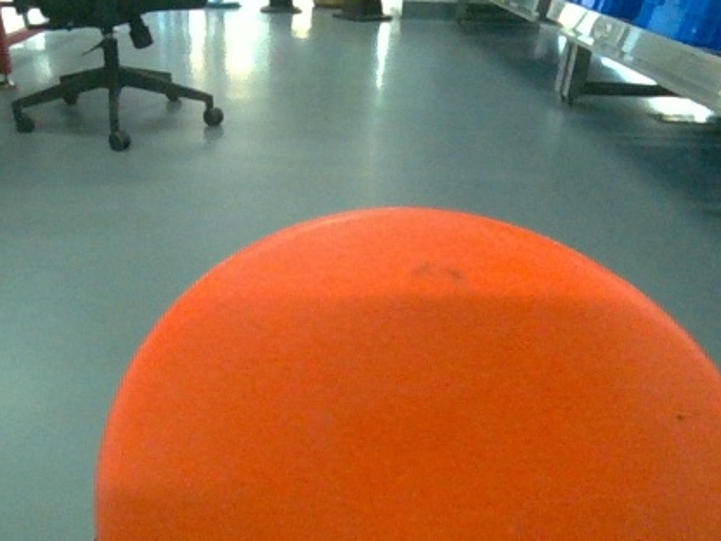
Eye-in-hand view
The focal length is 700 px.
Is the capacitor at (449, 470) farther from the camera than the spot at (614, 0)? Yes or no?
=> No.
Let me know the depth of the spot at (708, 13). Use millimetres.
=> 1723 mm.
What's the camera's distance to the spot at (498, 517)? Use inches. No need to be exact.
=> 3 in.
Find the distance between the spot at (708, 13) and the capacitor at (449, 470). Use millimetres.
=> 1932 mm.
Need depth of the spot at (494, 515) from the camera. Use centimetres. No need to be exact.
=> 7 cm.
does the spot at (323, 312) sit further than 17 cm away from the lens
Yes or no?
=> No.
